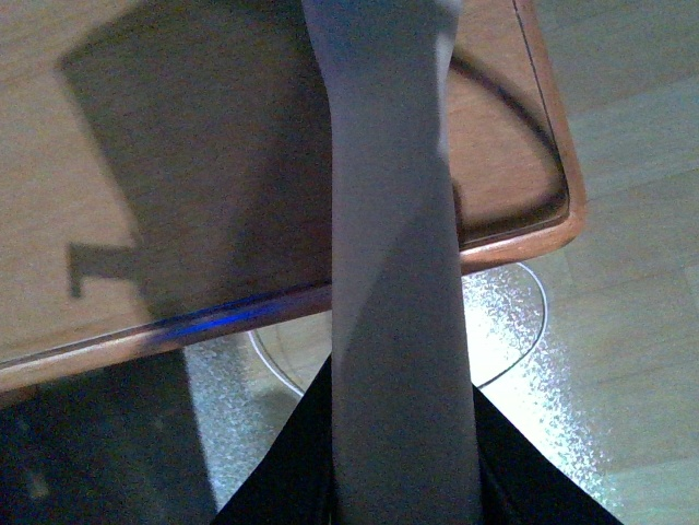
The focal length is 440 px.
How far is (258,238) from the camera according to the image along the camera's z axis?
6.00 inches

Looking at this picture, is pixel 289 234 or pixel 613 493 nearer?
pixel 289 234

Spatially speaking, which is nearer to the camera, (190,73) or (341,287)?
(341,287)

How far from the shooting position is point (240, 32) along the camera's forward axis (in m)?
0.15

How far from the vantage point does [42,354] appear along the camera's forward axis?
0.16m

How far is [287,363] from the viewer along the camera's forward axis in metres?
0.67

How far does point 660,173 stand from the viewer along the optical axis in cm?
60.8

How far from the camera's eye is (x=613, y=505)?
61.7 cm

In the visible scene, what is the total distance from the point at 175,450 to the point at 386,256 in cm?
74.3

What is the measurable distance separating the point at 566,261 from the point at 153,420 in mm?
682

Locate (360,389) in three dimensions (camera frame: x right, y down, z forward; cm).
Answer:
(0.2, 2.0, 7.0)

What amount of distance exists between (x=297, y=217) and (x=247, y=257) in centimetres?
2.3

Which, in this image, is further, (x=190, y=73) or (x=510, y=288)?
(x=510, y=288)

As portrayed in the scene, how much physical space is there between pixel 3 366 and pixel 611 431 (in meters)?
0.71

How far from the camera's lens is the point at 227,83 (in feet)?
0.50

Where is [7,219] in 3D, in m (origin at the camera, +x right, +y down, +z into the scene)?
(-0.132, -0.018, 0.166)

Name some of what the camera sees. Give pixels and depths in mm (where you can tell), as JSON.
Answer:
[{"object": "pale floor", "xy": [623, 219], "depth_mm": 614}, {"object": "thin white ring", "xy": [537, 324]}]

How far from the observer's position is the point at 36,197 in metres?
0.17
